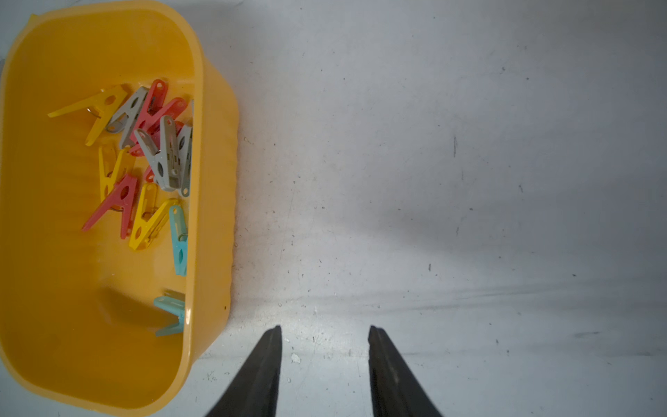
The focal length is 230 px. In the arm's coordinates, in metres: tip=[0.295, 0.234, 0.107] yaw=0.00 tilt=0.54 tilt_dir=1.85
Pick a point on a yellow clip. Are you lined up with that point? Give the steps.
Yellow clip: at (105, 101)
Where the gripper would land: (346, 283)
Offset right in the picture ≈ -0.214 m
Offset up in the picture ≈ 0.143 m
Picture right, in the arm's axes = (cos(yaw), sin(yaw)) = (cos(0.00), sin(0.00)) = (1.000, 0.000)
Picture up, in the arm's axes = (-sin(yaw), cos(yaw)) = (0.000, 1.000)
Move = offset right × picture right + offset up × picture up = -0.214 × (1.000, 0.000) + 0.143 × (0.000, 1.000) = (-0.214, 0.143) m
Target = tip + move = (0.295, 0.234) + (-0.214, 0.143) = (0.081, 0.377) m
Length of the move = √((-0.214)² + 0.143²) = 0.257 m
Lined up (within 0.02 m)? 0.257 ≥ 0.02, so no
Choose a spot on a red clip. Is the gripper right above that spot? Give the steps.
Red clip: at (121, 197)
Where the gripper would land: (346, 283)
Offset right in the picture ≈ -0.202 m
Offset up in the picture ≈ 0.063 m
Picture right, in the arm's axes = (cos(yaw), sin(yaw)) = (cos(0.00), sin(0.00)) = (1.000, 0.000)
Picture up, in the arm's axes = (-sin(yaw), cos(yaw)) = (0.000, 1.000)
Move = offset right × picture right + offset up × picture up = -0.202 × (1.000, 0.000) + 0.063 × (0.000, 1.000) = (-0.202, 0.063) m
Target = tip + move = (0.295, 0.234) + (-0.202, 0.063) = (0.093, 0.297) m
Length of the move = √((-0.202)² + 0.063²) = 0.212 m
Lined up (within 0.02 m)? 0.212 ≥ 0.02, so no
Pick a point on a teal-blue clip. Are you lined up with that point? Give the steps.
Teal-blue clip: at (177, 219)
Where the gripper would land: (346, 283)
Offset right in the picture ≈ -0.145 m
Offset up in the picture ≈ 0.046 m
Picture right, in the arm's axes = (cos(yaw), sin(yaw)) = (cos(0.00), sin(0.00)) = (1.000, 0.000)
Picture up, in the arm's axes = (-sin(yaw), cos(yaw)) = (0.000, 1.000)
Move = offset right × picture right + offset up × picture up = -0.145 × (1.000, 0.000) + 0.046 × (0.000, 1.000) = (-0.145, 0.046) m
Target = tip + move = (0.295, 0.234) + (-0.145, 0.046) = (0.150, 0.280) m
Length of the move = √((-0.145)² + 0.046²) = 0.152 m
Lined up (within 0.02 m)? 0.152 ≥ 0.02, so no
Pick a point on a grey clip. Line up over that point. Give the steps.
Grey clip: at (123, 119)
Where the gripper would land: (346, 283)
Offset right in the picture ≈ -0.203 m
Offset up in the picture ≈ 0.130 m
Picture right, in the arm's axes = (cos(yaw), sin(yaw)) = (cos(0.00), sin(0.00)) = (1.000, 0.000)
Picture up, in the arm's axes = (-sin(yaw), cos(yaw)) = (0.000, 1.000)
Move = offset right × picture right + offset up × picture up = -0.203 × (1.000, 0.000) + 0.130 × (0.000, 1.000) = (-0.203, 0.130) m
Target = tip + move = (0.295, 0.234) + (-0.203, 0.130) = (0.092, 0.364) m
Length of the move = √((-0.203)² + 0.130²) = 0.241 m
Lined up before the move (within 0.02 m)? 0.241 ≥ 0.02, so no
